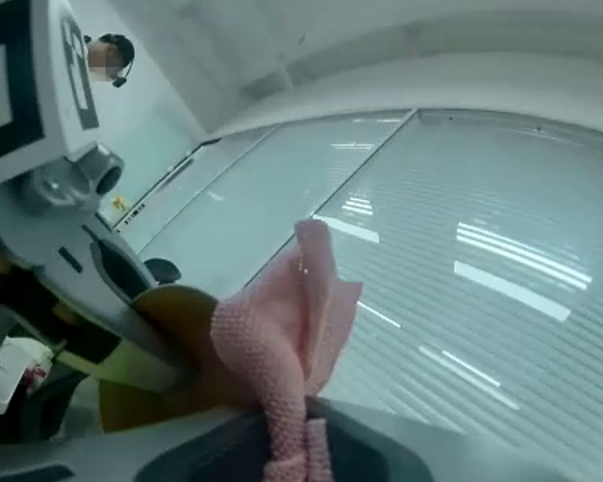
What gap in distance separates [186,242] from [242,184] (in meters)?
0.431

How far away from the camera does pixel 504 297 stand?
0.393 metres

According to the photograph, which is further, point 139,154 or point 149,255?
point 139,154

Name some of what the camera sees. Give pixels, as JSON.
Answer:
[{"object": "twisted cloth", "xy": [277, 351]}, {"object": "bowl", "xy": [170, 329]}]

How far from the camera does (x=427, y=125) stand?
3.177 feet

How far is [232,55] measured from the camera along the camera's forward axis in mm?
2851

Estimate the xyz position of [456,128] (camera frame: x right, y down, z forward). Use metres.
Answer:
(0.626, -0.469, 0.872)

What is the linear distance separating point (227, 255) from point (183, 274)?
23.8 centimetres

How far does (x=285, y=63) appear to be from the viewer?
8.480 ft

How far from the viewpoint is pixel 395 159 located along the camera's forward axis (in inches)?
34.11

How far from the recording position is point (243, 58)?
282.0cm

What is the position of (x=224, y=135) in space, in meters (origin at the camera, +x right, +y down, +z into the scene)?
(-0.855, -1.220, 2.618)

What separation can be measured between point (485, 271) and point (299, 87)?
294.5 centimetres

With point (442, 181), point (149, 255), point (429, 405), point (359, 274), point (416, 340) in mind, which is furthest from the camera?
point (149, 255)

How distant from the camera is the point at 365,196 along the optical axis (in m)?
0.784

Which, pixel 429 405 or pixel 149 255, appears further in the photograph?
pixel 149 255

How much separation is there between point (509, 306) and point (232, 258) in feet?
2.617

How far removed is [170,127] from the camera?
2.982 metres
